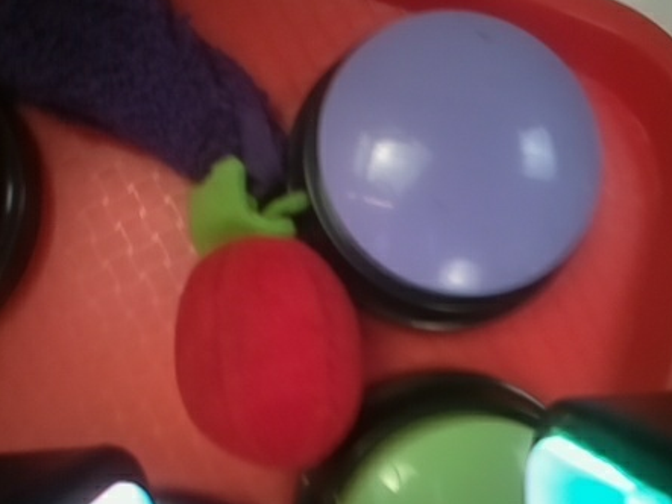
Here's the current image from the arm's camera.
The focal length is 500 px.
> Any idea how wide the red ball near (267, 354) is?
Maybe 4.2 cm.
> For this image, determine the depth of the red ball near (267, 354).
It's 10.3 cm away.
